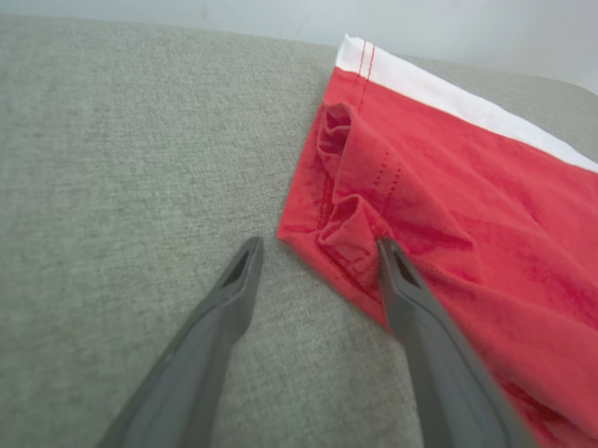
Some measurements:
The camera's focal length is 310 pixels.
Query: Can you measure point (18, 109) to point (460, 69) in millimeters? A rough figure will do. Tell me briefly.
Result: Roughly 248 mm.
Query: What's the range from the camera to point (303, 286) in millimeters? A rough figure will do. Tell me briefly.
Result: Roughly 88 mm.
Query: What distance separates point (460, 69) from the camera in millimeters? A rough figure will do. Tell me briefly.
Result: It's 212 mm away.
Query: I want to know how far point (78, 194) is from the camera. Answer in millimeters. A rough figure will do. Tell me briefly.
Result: Its depth is about 83 mm.
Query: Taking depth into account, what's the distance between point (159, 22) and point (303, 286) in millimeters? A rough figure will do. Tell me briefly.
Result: They're about 308 mm apart.
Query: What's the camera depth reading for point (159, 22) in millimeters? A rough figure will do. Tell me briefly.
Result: 277 mm from the camera.
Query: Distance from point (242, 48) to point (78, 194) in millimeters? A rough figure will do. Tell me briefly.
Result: The distance is about 100 mm.
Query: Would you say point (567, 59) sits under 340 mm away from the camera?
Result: no
